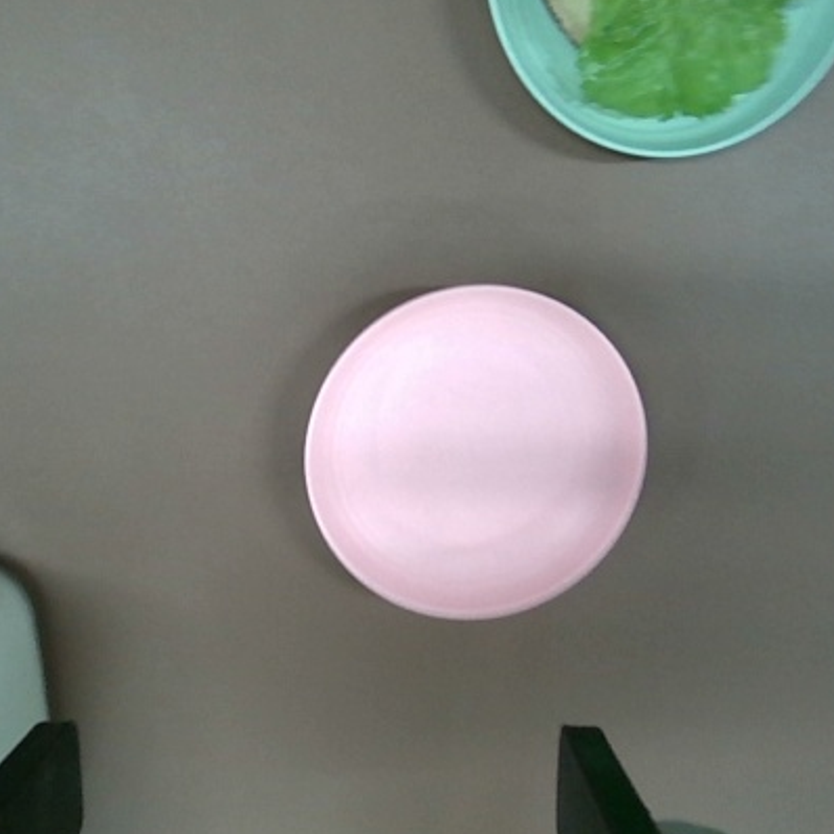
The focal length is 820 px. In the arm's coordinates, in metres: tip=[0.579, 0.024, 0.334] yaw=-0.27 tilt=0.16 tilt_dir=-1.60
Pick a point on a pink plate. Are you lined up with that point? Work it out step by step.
Pink plate: at (474, 451)
Where the gripper would land: (329, 443)
Gap right in the image ≈ 0.087 m
Gap up in the image ≈ -0.010 m
Image right, in the arm's axes = (cos(yaw), sin(yaw)) = (cos(-0.27), sin(-0.27)) = (0.964, -0.267)
Image up, in the arm's axes = (-sin(yaw), cos(yaw)) = (0.267, 0.964)
Move = gap right × image right + gap up × image up = 0.087 × (0.964, -0.267) + (-0.010) × (0.267, 0.964) = (0.081, -0.033) m
Goal = tip + move = (0.579, 0.024) + (0.081, -0.033) = (0.660, -0.009) m
Length of the move = √(0.081² + (-0.033)²) = 0.087 m
Lined up (within 0.02 m)? 0.087 ≥ 0.02, so no
